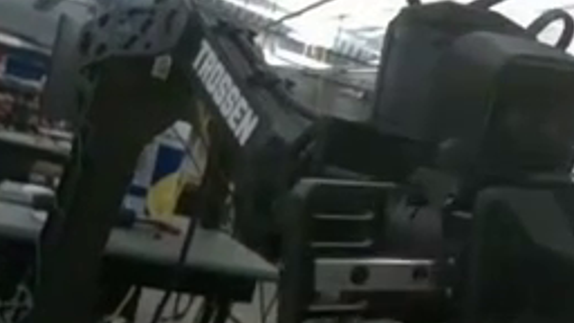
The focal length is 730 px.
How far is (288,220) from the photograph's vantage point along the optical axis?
223mm

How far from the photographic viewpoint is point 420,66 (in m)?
0.318

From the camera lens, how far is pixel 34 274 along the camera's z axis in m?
0.615

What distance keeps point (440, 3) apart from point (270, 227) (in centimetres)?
13.4

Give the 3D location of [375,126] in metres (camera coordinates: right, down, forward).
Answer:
(0.041, -0.016, 0.334)

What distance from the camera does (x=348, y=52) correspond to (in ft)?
17.081

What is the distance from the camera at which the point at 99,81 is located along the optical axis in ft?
1.811

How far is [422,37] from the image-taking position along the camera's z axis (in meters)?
0.320

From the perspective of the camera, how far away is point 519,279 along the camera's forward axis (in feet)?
0.706

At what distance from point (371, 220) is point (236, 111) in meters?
0.217

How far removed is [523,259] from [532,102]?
0.072 metres

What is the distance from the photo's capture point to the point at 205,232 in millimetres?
1587

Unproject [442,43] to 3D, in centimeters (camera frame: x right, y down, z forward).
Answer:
(6.8, -5.1, 31.4)

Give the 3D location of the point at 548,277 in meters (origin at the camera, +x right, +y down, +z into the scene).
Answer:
(0.078, 0.035, 0.207)

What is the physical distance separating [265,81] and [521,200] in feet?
0.831

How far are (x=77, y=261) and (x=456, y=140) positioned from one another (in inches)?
16.09

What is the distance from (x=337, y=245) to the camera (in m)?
0.228

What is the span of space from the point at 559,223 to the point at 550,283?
0.023m
